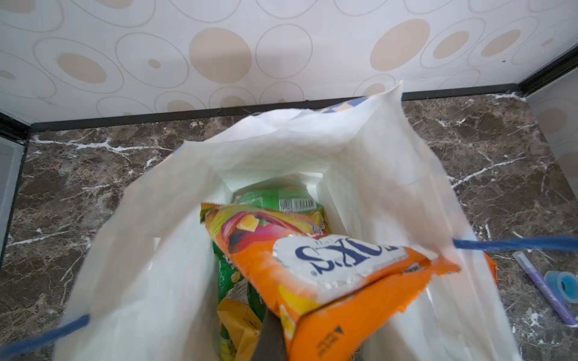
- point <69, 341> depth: 8.5 centimeters
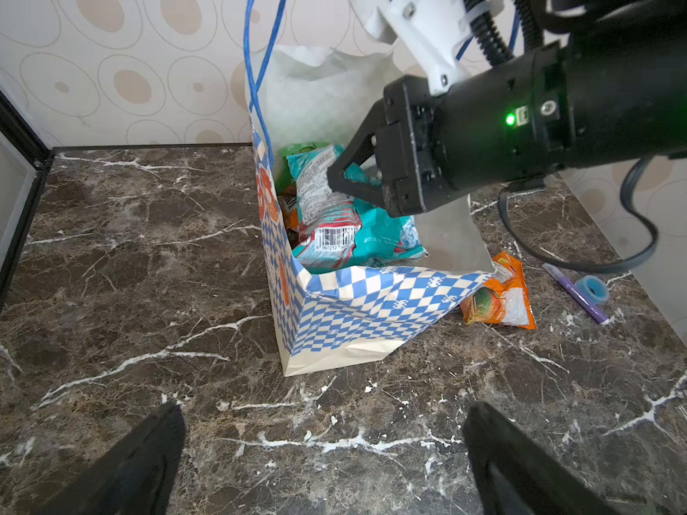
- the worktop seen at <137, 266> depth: 43.5 centimeters
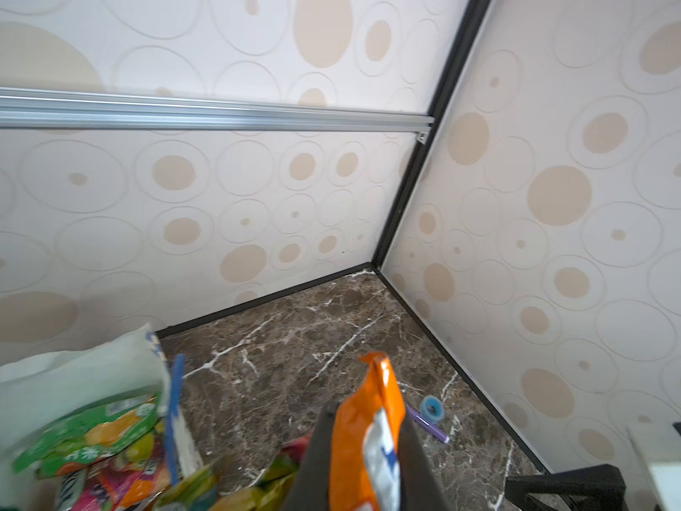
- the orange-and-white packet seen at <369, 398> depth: 7.6 centimeters
